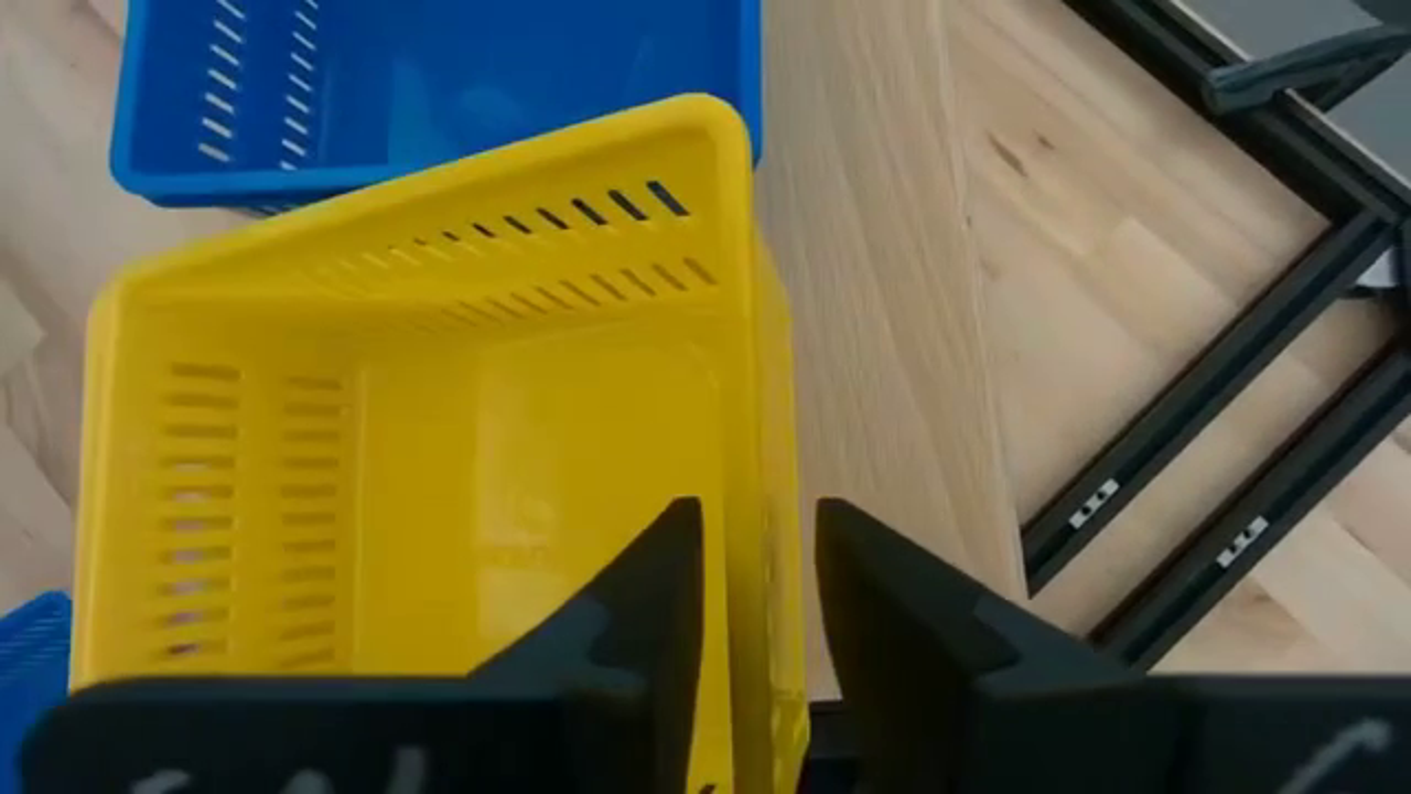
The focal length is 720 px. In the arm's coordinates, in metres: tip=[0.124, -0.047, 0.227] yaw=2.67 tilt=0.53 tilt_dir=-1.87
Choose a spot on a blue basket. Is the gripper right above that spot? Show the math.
Blue basket: pixel (296, 100)
Going straight down, the gripper lands at: (768, 524)
Offset right in the picture: about -0.139 m
Offset up in the picture: about 0.125 m
Picture right, in the arm's axes = (cos(yaw), sin(yaw)) = (cos(2.67), sin(2.67)) = (-0.891, 0.454)
Picture up, in the arm's axes = (-sin(yaw), cos(yaw)) = (-0.454, -0.891)
Move = offset right * picture right + offset up * picture up = -0.139 * (-0.891, 0.454) + 0.125 * (-0.454, -0.891) = (0.067, -0.174) m
Goal = tip + move = (0.124, -0.047) + (0.067, -0.174) = (0.191, -0.221) m
Distance to move = sqrt(0.067^2 + (-0.174)^2) = 0.186 m
Lined up (within 0.02 m)? 0.186 >= 0.02, so no
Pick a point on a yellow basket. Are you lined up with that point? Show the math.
Yellow basket: pixel (424, 378)
Going straight down, the gripper lands at: (768, 524)
Offset right in the picture: about -0.095 m
Offset up in the picture: about 0.039 m
Picture right, in the arm's axes = (cos(yaw), sin(yaw)) = (cos(2.67), sin(2.67)) = (-0.891, 0.454)
Picture up, in the arm's axes = (-sin(yaw), cos(yaw)) = (-0.454, -0.891)
Move = offset right * picture right + offset up * picture up = -0.095 * (-0.891, 0.454) + 0.039 * (-0.454, -0.891) = (0.067, -0.078) m
Goal = tip + move = (0.124, -0.047) + (0.067, -0.078) = (0.191, -0.125) m
Distance to move = sqrt(0.067^2 + (-0.078)^2) = 0.103 m
Lined up (within 0.02 m)? 0.103 >= 0.02, so no
